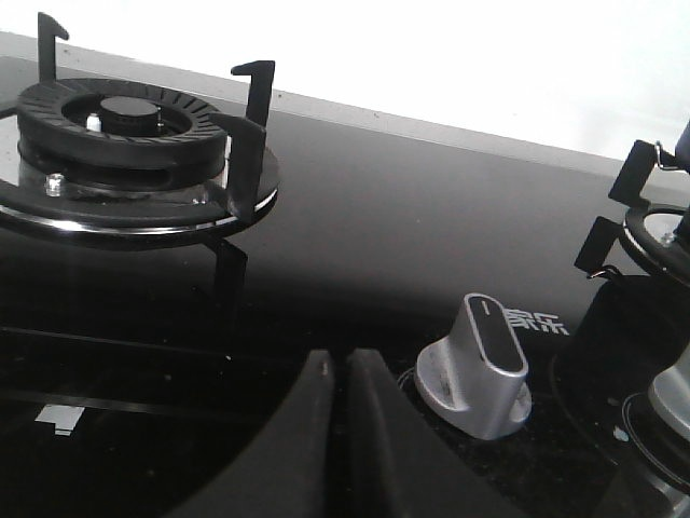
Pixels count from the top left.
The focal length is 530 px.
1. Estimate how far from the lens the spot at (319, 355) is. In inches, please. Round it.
about 4 inches
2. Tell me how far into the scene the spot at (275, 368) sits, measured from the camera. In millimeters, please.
about 204 millimeters
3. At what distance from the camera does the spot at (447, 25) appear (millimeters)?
about 546 millimeters
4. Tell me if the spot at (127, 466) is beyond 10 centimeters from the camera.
yes
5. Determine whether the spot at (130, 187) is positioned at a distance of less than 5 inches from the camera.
no
